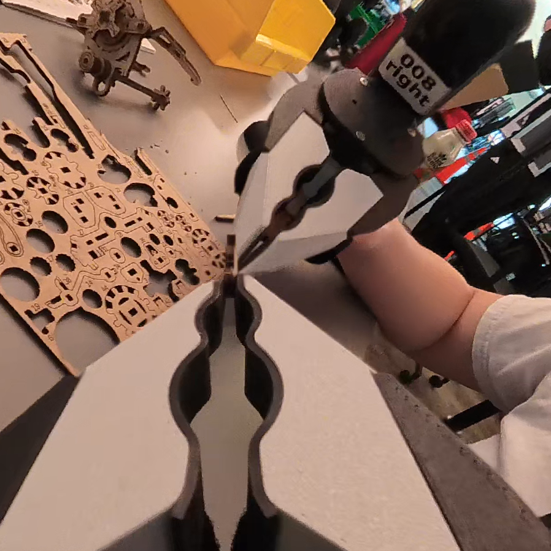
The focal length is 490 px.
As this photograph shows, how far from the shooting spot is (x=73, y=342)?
0.647ft

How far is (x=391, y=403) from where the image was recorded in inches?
3.50

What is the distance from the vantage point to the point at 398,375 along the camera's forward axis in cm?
227.2

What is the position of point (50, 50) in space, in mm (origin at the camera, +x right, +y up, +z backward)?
(-141, 138, -316)

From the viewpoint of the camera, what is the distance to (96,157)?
0.279 m

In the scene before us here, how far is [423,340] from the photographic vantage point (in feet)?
1.611

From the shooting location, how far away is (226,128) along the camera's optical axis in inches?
18.63

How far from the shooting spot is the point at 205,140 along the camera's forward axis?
42.0 centimetres

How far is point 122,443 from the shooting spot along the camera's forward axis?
0.252 feet

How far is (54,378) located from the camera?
0.592ft
